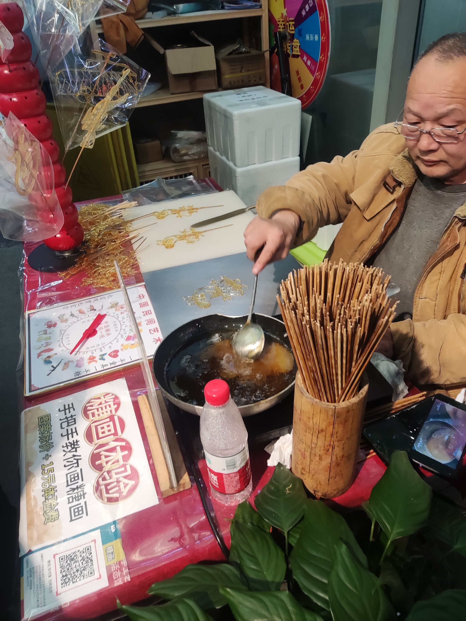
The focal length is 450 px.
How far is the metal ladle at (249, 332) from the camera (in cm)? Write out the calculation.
Opposite edges: (257, 276), (231, 344)
Real span ~ 13.3 cm
Span in pixels = sqrt((257 - 231)**2 + (344 - 276)**2) = 73 px
Distance from the camera = focal length * real span / span in pixels = 450 * 13.3 / 73 = 82.0 cm
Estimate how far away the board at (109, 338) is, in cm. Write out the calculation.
Opposite edges: (24, 355), (156, 318)
Real span ~ 31.7 cm
Span in pixels = sqrt((156 - 24)**2 + (355 - 318)**2) = 137 px
Distance from the camera = focal length * real span / span in pixels = 450 * 31.7 / 137 = 104.1 cm
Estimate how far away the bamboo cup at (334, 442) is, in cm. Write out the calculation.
Opposite edges: (366, 375), (317, 497)
Real span ~ 19.3 cm
Span in pixels = sqrt((366 - 317)**2 + (497 - 375)**2) = 131 px
Distance from the camera = focal length * real span / span in pixels = 450 * 19.3 / 131 = 66.3 cm
